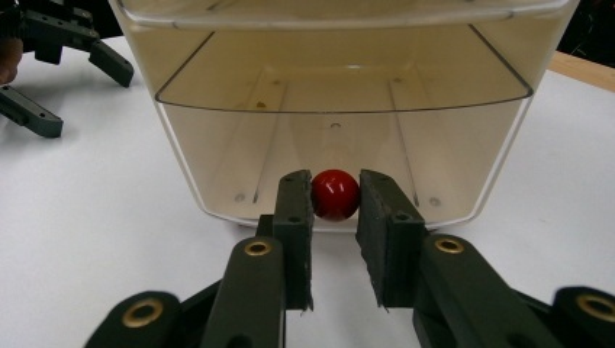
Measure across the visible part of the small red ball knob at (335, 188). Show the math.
Physical size ≈ 1.7 cm
Edges: (335, 170), (335, 221)
Apparent size = 221 - 170 = 51 px
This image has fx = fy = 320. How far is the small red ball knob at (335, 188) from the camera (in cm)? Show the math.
Depth = focal length × physical size / apparent size = 320 × 1.7 / 51 = 10.7 cm
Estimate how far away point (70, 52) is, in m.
0.381
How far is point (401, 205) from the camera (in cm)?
8.0
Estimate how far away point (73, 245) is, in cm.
16.9
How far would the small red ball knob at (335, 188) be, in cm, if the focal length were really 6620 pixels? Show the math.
Depth = focal length × physical size / apparent size = 6620 × 1.7 / 51 = 220.7 cm
